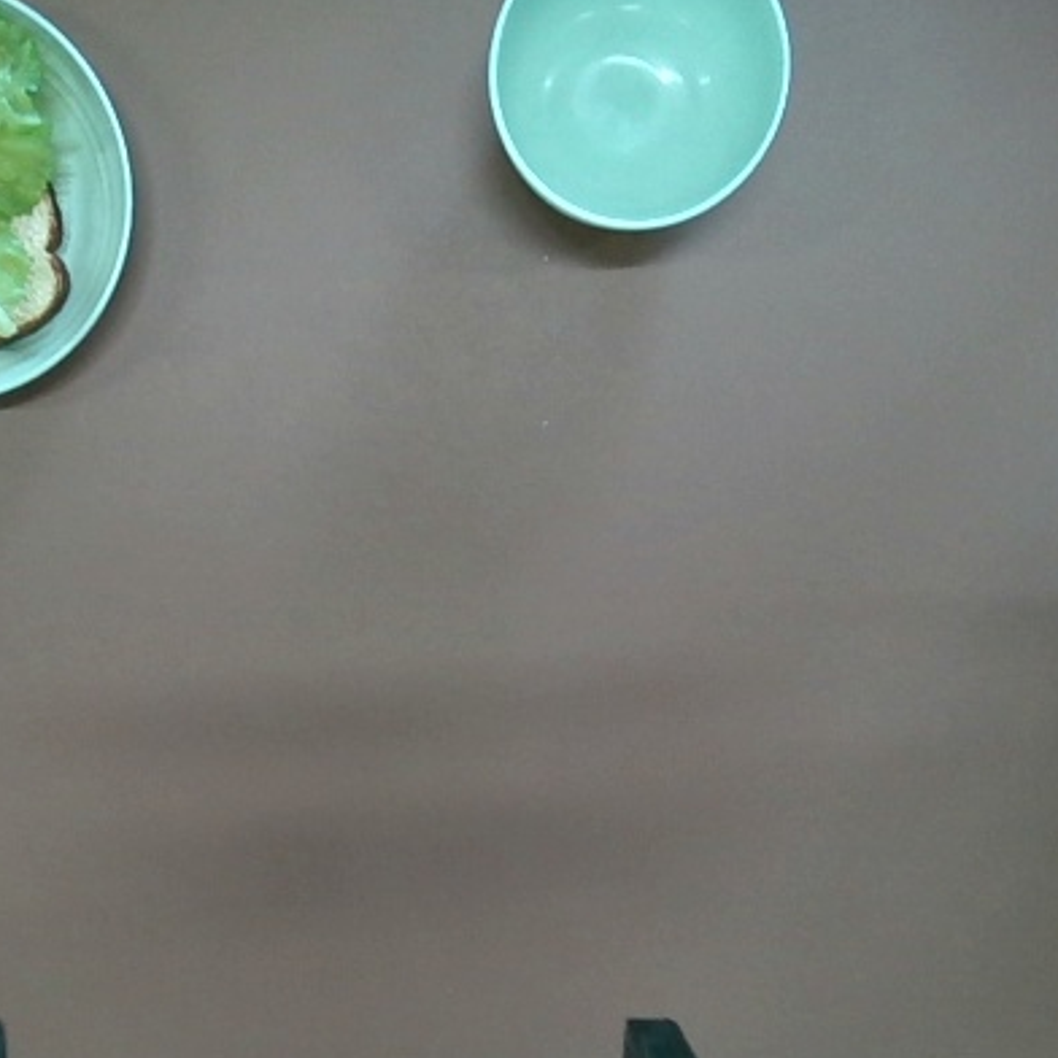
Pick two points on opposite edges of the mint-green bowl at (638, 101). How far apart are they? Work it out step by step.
Physical size ≈ 13.2 cm
Edges: (492, 112), (784, 112)
Size in the image = 784 - 492 = 292 px
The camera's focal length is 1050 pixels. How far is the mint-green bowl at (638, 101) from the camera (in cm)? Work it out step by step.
Distance = focal length * physical size / size in the image = 1050 * 13.2 / 292 = 47.5 cm
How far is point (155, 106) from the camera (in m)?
0.519
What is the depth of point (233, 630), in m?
0.563
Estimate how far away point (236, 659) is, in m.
0.565
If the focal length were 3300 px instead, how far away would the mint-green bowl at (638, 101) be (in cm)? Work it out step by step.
Distance = focal length * physical size / size in the image = 3300 * 13.2 / 292 = 149.2 cm
